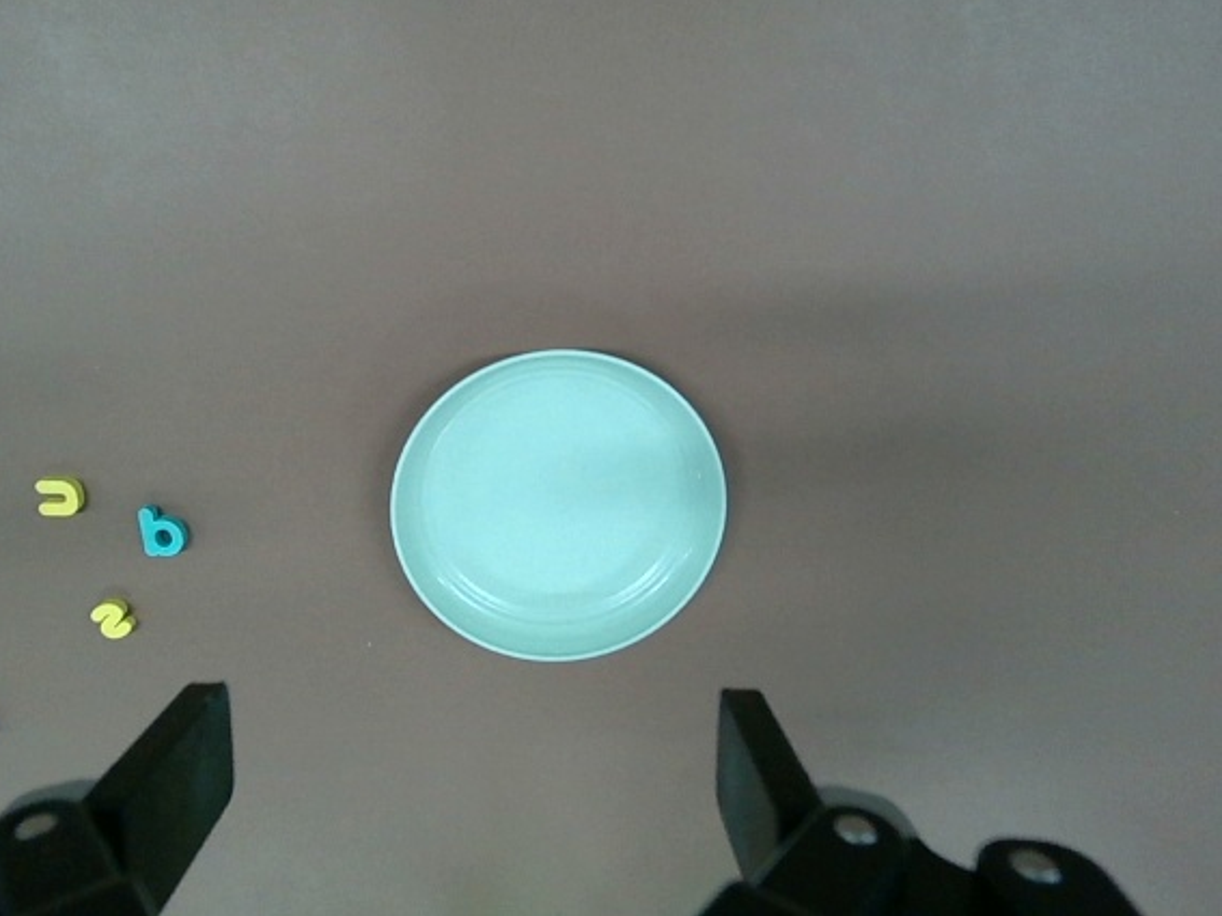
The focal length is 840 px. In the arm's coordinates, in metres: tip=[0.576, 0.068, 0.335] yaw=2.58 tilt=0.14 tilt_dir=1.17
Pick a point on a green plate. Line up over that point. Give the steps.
Green plate: at (557, 505)
Where the gripper would land: (499, 369)
Error right in the image ≈ 0.033 m
Error up in the image ≈ -0.089 m
Image right, in the arm's axes = (cos(yaw), sin(yaw)) = (cos(2.58), sin(2.58)) = (-0.846, 0.533)
Image up, in the arm's axes = (-sin(yaw), cos(yaw)) = (-0.533, -0.846)
Move = error right · image right + error up · image up = 0.033 · (-0.846, 0.533) + (-0.089) · (-0.533, -0.846) = (0.020, 0.093) m
Goal = tip + move = (0.576, 0.068) + (0.020, 0.093) = (0.596, 0.161) m
Length of the move = √(0.020² + 0.093²) = 0.095 m
Lined up before the move (within 0.02 m)? 0.095 ≥ 0.02, so no
